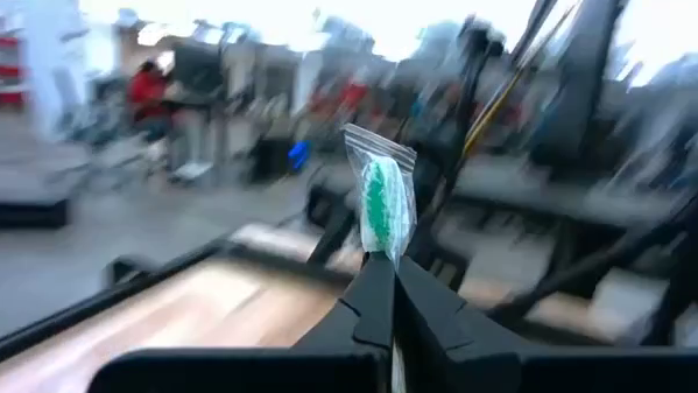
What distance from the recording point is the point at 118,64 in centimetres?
418.7

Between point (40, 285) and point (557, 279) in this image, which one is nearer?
point (557, 279)

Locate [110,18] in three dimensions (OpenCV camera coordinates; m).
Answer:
(-2.554, -1.906, 4.084)

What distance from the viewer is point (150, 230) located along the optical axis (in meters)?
2.821

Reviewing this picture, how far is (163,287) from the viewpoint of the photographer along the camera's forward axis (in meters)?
0.586

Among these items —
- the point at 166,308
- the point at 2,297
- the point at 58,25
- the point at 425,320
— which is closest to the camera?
the point at 425,320

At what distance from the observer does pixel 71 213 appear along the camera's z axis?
2.811 metres

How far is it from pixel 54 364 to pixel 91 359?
3.4cm

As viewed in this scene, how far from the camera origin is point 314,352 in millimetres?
35

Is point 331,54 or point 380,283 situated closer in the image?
point 380,283

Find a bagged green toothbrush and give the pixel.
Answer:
(382,206)

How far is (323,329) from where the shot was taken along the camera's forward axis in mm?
64

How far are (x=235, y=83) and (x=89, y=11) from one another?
1602mm

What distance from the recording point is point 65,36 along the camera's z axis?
12.980 feet

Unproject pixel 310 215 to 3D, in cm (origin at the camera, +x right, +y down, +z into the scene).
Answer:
(-4.4, 2.2, 43.9)

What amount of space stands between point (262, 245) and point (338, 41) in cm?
420.4

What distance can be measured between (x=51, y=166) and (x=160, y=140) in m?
1.066

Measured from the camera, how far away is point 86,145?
368.5cm
